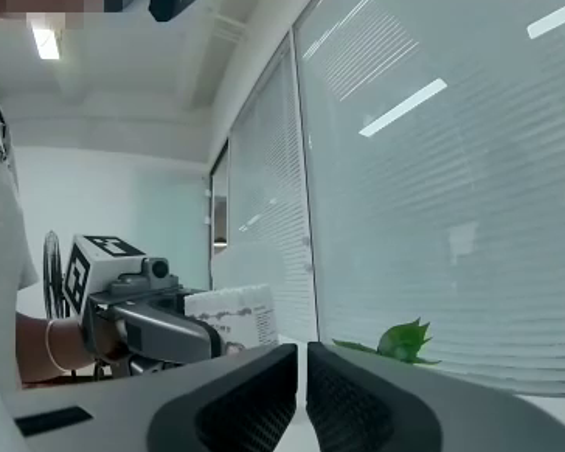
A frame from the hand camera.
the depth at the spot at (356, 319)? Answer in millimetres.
606

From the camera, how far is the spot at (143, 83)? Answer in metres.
2.377

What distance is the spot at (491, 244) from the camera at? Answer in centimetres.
32.4

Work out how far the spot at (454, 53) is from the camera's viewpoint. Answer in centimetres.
36.5

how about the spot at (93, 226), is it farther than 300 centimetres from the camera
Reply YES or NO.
NO.

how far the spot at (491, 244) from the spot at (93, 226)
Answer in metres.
2.806

